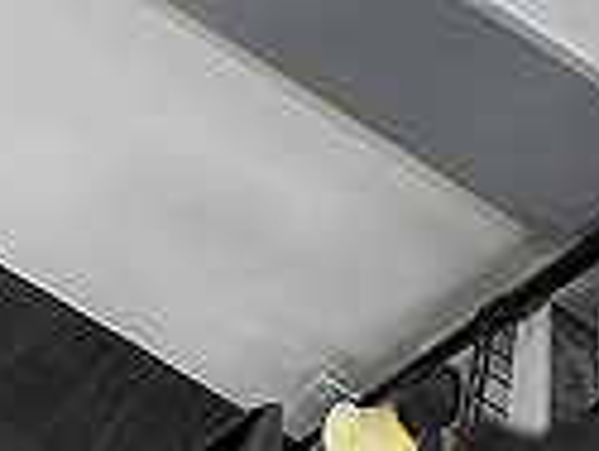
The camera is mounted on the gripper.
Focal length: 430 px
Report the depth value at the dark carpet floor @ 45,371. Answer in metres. 1.153 metres
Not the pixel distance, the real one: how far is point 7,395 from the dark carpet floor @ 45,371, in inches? 3.6 inches
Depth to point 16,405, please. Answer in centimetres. 109.1 centimetres
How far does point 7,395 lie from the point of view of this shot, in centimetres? 109.7 centimetres
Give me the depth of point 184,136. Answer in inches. 24.0 inches
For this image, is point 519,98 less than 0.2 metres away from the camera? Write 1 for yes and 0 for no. 0
